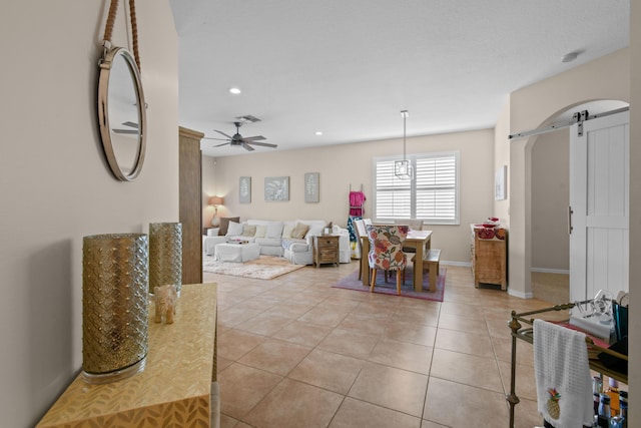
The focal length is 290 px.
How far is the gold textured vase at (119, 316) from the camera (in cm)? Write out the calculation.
Edges: (116, 233), (115, 378)
Actual size ≈ 36.1 cm
Size in pixels = √((116 - 115)² + (378 - 233)²) = 145 px
Depth = focal length × actual size / size in pixels = 290 × 36.1 / 145 = 72.2 cm
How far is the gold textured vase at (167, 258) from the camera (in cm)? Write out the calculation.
Edges: (179, 222), (179, 293)
Actual size ≈ 32.2 cm
Size in pixels = 293 - 222 = 71 px
Depth = focal length × actual size / size in pixels = 290 × 32.2 / 71 = 131.5 cm
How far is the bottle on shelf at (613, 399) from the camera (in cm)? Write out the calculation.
Edges: (611, 377), (614, 416)
Actual size ≈ 17.8 cm
Size in pixels = √((614 - 611)² + (416 - 377)²) = 39 px
Depth = focal length × actual size / size in pixels = 290 × 17.8 / 39 = 132.4 cm
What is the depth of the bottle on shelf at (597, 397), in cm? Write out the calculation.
Edges: (596, 375), (598, 413)
Actual size ≈ 18.8 cm
Size in pixels = √((598 - 596)² + (413 - 375)²) = 38 px
Depth = focal length × actual size / size in pixels = 290 × 18.8 / 38 = 143.5 cm
